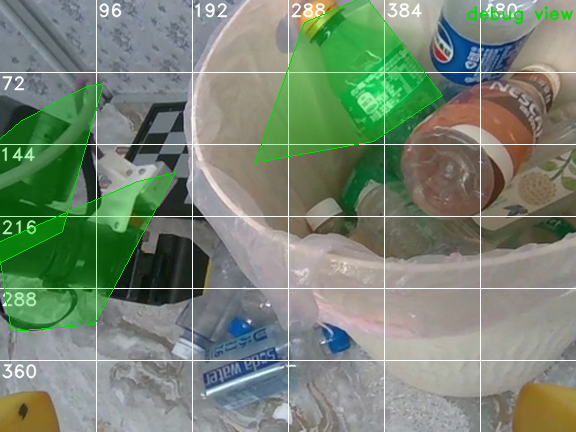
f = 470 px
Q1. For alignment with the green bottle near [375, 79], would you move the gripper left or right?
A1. right

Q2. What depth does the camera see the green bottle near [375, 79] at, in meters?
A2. 0.308

